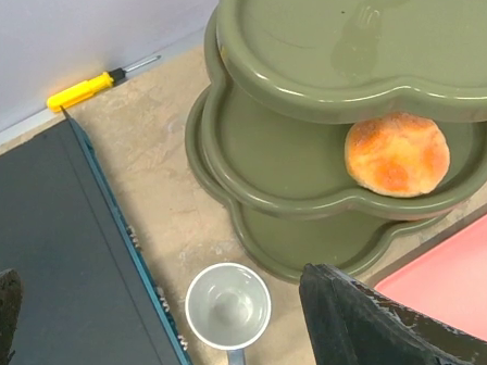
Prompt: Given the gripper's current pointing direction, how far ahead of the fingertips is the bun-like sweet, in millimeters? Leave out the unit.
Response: 144

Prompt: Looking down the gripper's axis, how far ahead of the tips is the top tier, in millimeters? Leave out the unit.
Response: 151

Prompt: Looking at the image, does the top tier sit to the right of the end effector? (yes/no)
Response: Yes

